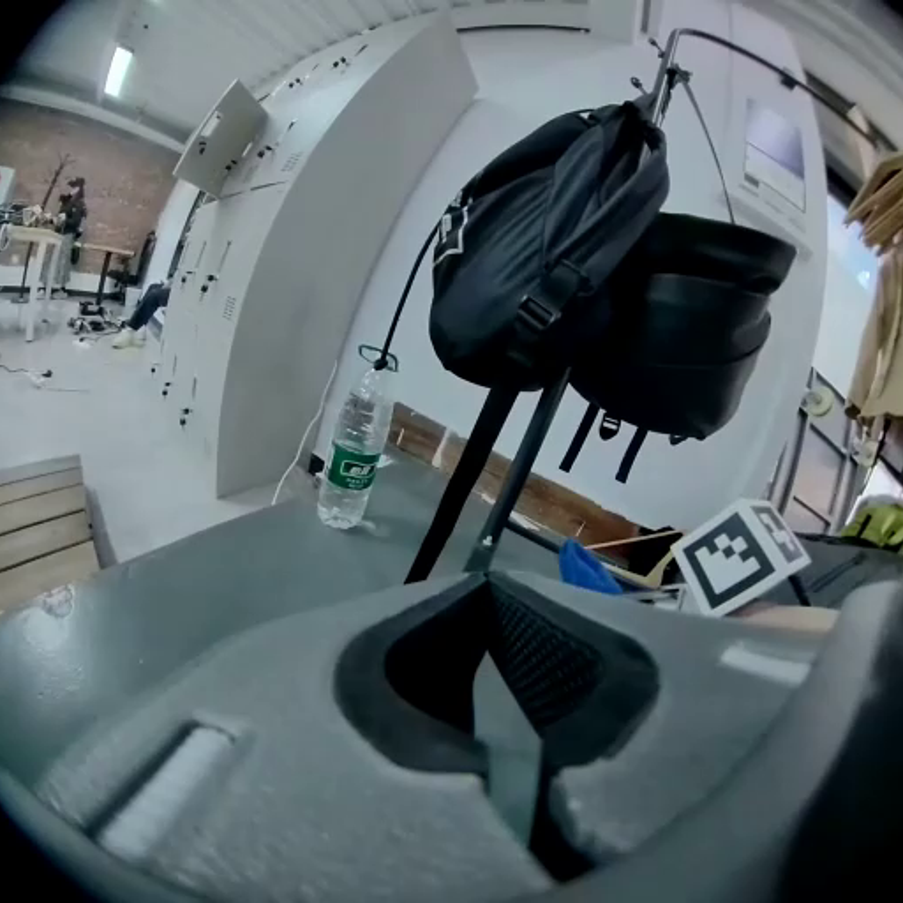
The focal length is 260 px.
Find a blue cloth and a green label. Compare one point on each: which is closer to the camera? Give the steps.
Blue cloth: pixel (588, 570), depth ≈ 27.2 cm
Green label: pixel (353, 462), depth ≈ 40.9 cm
Compare the depths: 27.2 < 40.9
Answer: blue cloth
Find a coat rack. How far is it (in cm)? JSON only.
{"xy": [528, 462], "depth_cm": 30.6}
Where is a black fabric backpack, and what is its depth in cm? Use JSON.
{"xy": [542, 246], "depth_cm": 21.2}
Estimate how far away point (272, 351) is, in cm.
64.1
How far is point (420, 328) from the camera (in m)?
0.85
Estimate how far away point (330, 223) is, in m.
0.58
